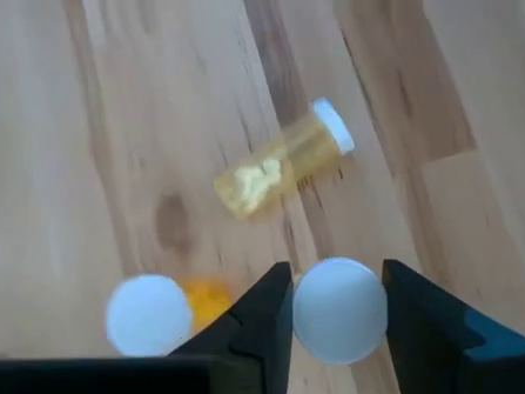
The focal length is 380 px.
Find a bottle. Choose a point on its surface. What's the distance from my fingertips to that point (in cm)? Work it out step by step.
Where the fingertips would meet: at (339, 277), depth ≈ 10.9 cm
Bottle: at (314, 141), depth ≈ 18.1 cm
Forward = object depth − fingertip depth = 18.1 − 10.9 = 7.2 cm
Right of the fingertips ≈ -0.5 cm
Down from the fingertips ≈ -5.2 cm
Straight-line distance = √(forward² + right² + down²) = √(7.2² + (-0.5)² + (-5.2)²) = 8.9 cm
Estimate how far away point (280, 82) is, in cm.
19.1
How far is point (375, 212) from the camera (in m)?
0.18
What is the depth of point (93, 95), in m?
0.20
